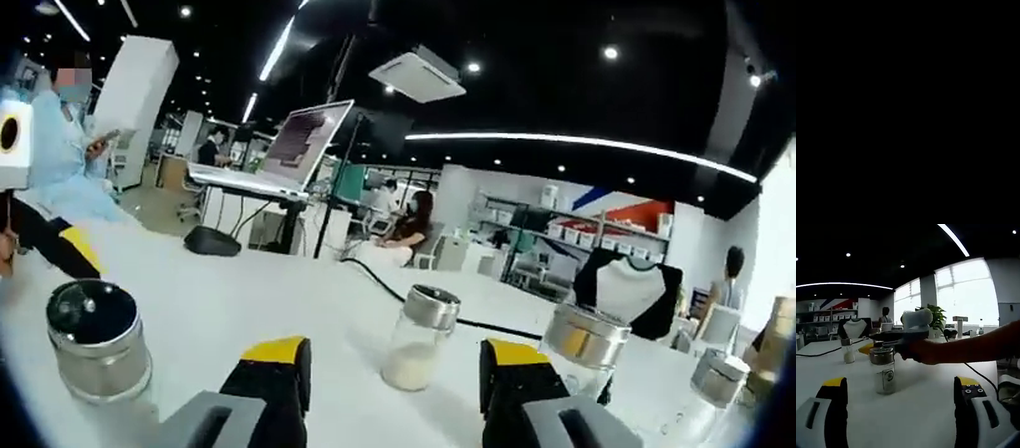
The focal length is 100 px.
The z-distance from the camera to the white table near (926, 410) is 0.12 m.
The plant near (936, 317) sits 0.97 m from the camera.
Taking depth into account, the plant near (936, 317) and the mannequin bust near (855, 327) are 0.97 m apart.
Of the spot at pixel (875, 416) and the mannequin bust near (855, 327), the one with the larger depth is the mannequin bust near (855, 327).
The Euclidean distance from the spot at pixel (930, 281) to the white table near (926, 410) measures 3.26 m.
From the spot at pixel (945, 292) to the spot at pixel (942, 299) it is 0.24 m.
